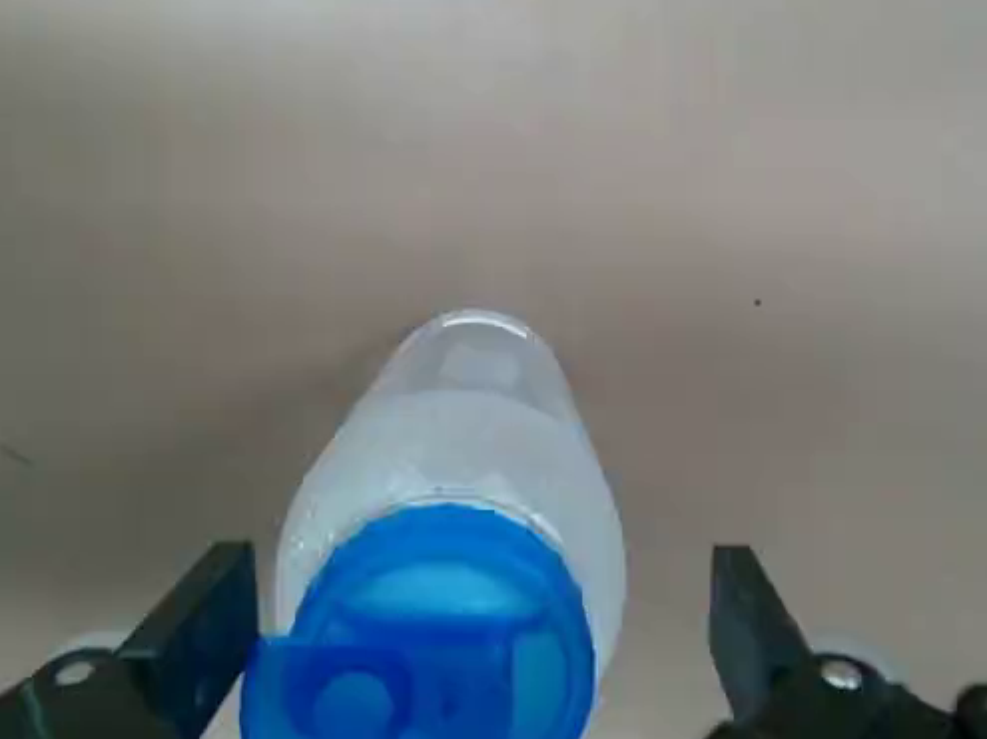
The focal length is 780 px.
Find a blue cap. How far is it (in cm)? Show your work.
Location: (435, 654)
Opposite edges: (266, 638), (591, 638)
Size in the image = 591 - 266 = 325 px
Physical size: about 5.5 cm
Depth = focal length * physical size / size in the image = 780 * 5.5 / 325 = 13.2 cm
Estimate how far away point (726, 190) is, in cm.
37.9
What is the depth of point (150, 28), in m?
0.376
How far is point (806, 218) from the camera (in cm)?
37.9
